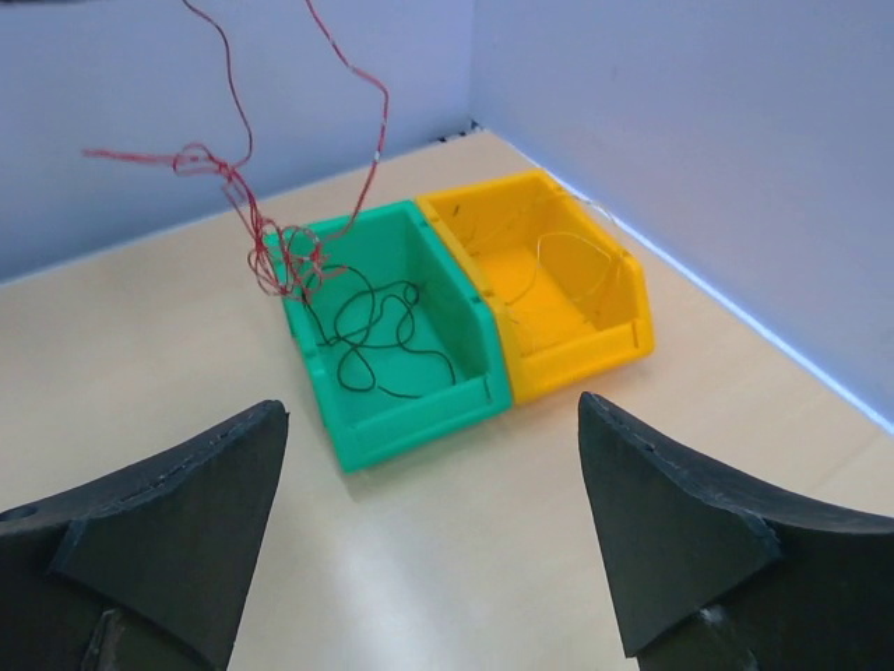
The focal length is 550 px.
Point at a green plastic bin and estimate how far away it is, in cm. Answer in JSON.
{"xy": [393, 245], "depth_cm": 44.7}
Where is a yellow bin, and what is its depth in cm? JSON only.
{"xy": [563, 290], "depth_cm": 47.4}
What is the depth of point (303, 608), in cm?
31.1
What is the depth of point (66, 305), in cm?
46.6
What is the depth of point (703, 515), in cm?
7.6
